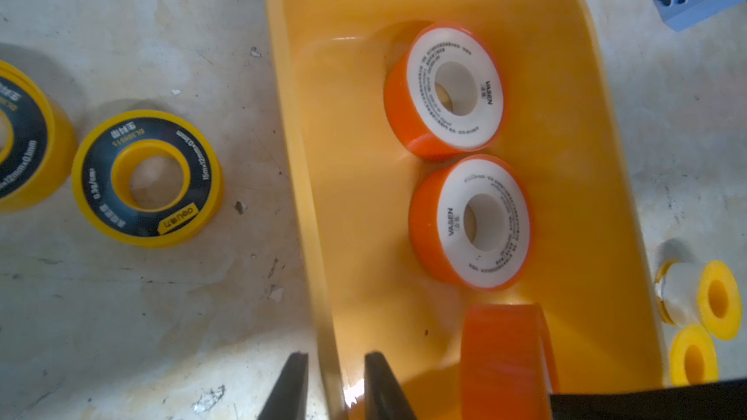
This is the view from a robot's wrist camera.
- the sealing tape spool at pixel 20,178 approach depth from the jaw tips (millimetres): 40
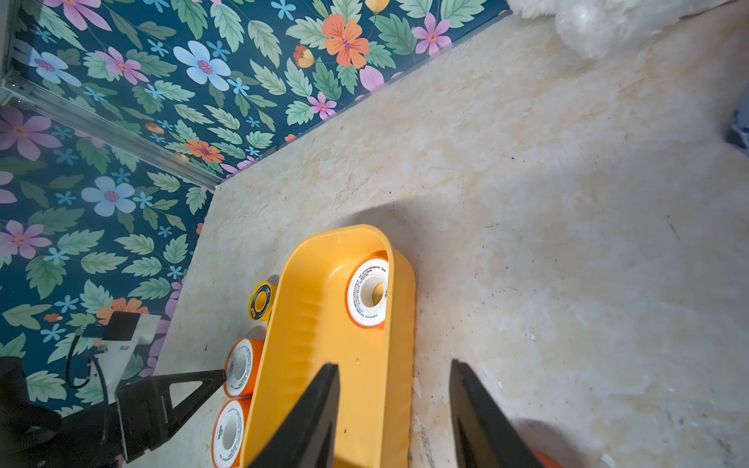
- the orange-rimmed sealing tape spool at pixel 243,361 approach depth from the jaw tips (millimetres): 190
